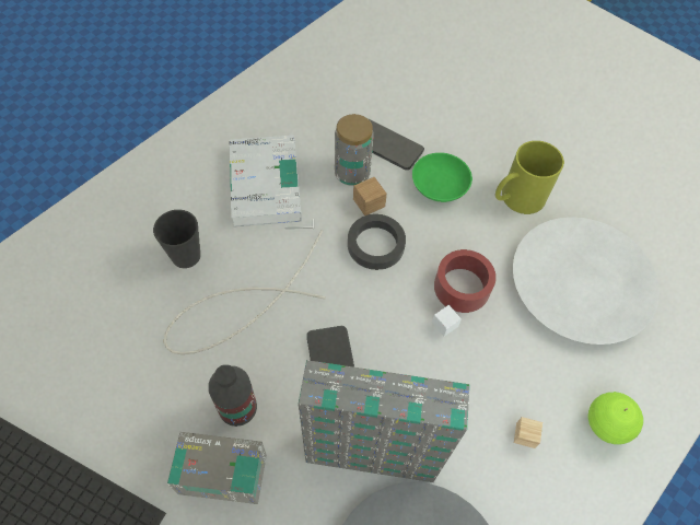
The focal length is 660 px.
From where this photo was taken, how far away is the phone seen at (395, 147) in centimeters? Number only.
=> 132.5
The spot at (516, 84) or the cube seen at (370, 196): which one is nearer the camera?
=> cube seen at (370, 196)
Could you work out the distance between the bottle seen at (232, 395) and the spot at (380, 377) in centimeters? Number only.
=> 26.5
